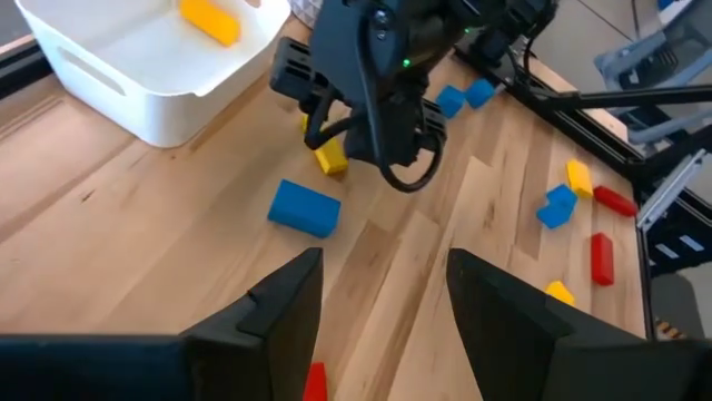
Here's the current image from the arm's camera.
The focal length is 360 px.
What's the grasp width for the small blue block @ (305, 209)? (Unit: centimetres) Number only. 4.0
Guess how far the small blue block @ (305, 209) is from the lens. (Unit: centimetres) Number only. 33.1
distance from camera to the red block @ (602, 245)? (Unit: centimetres) Number only. 51.1
